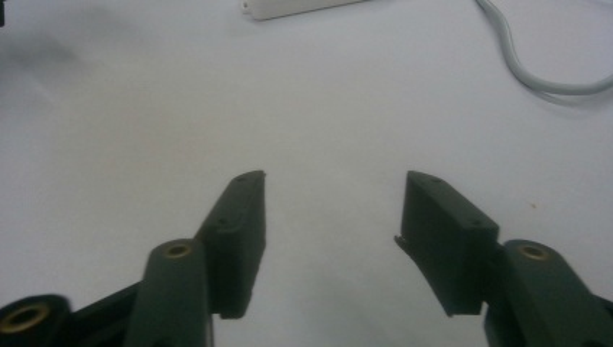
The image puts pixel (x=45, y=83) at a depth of 11.4 in.
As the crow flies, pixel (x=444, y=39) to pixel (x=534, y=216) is 7.0 in.
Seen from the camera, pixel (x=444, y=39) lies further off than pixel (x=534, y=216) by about 4.3 in.
